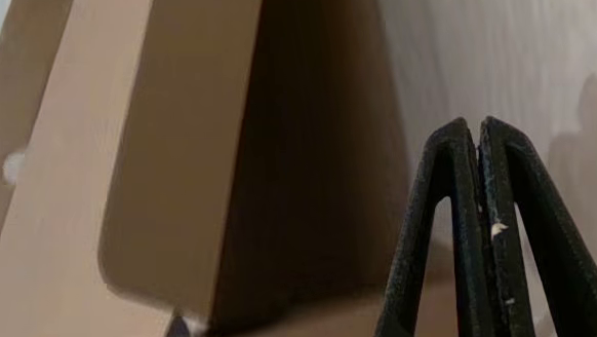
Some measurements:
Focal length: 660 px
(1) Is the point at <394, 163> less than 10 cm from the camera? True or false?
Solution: false
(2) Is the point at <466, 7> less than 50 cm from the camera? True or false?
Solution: true
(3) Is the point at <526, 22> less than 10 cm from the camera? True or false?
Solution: false
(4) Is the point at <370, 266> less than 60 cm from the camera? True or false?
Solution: true
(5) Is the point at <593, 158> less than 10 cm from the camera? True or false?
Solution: false
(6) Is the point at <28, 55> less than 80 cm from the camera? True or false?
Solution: true
